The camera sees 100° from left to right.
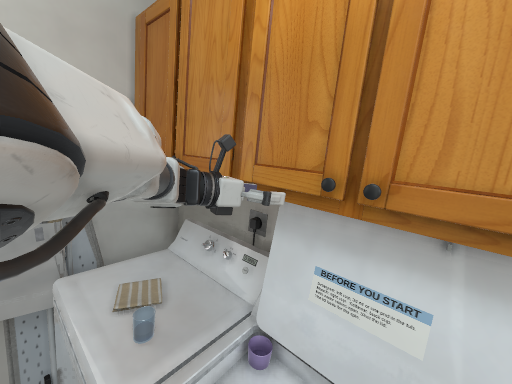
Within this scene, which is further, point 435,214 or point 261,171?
point 261,171

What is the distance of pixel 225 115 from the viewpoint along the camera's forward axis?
0.712m

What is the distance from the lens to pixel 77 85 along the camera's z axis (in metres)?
0.105

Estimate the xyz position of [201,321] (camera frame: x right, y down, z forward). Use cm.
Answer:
(-18.4, 43.6, 72.0)

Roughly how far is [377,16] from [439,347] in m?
0.685

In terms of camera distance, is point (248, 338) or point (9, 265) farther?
point (248, 338)

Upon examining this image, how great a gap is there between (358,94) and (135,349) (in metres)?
0.863

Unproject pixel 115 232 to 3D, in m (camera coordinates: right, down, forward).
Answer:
(-0.819, 0.236, 1.247)

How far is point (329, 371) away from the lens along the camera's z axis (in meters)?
0.554

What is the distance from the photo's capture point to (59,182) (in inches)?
2.71

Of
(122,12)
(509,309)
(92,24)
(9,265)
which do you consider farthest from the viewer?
(122,12)

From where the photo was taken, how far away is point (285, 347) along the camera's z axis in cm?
65.9

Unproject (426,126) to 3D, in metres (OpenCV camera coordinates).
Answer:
(0.313, -0.120, 0.393)

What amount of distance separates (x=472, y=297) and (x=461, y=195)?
0.214 metres

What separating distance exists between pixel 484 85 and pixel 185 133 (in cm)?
85.2

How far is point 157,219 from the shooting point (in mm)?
1431

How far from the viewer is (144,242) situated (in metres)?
1.391

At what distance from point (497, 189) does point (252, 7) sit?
0.740m

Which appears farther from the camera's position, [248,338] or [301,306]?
[248,338]

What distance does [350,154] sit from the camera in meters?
0.472

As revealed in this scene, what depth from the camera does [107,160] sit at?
0.100m

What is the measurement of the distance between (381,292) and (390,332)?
8.4 cm

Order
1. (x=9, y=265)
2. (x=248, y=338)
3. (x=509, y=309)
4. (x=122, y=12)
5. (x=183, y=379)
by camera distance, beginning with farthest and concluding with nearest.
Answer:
1. (x=122, y=12)
2. (x=248, y=338)
3. (x=183, y=379)
4. (x=509, y=309)
5. (x=9, y=265)
